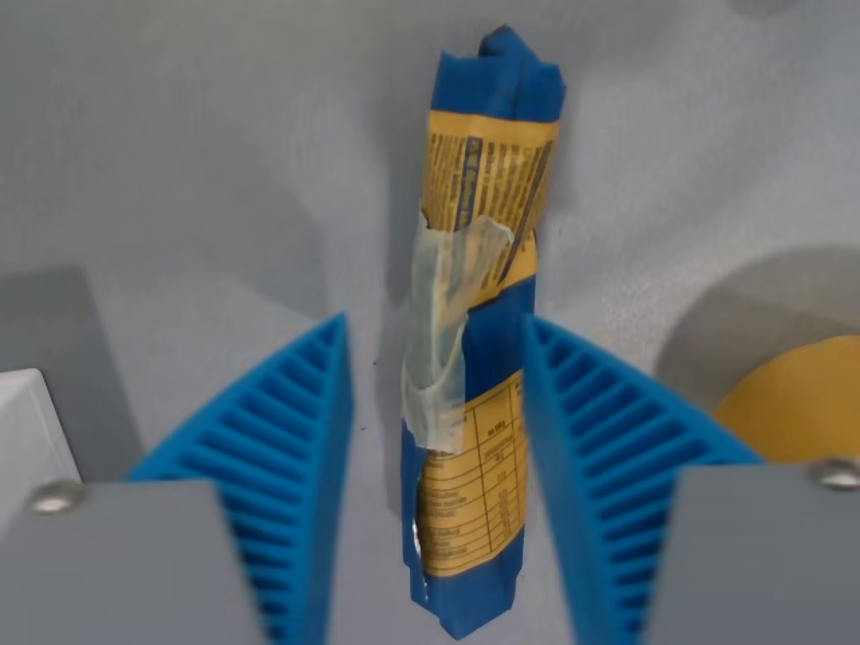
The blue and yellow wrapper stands 3.7 centimetres high.
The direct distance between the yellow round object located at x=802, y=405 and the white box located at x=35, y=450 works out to 20.1 centimetres.
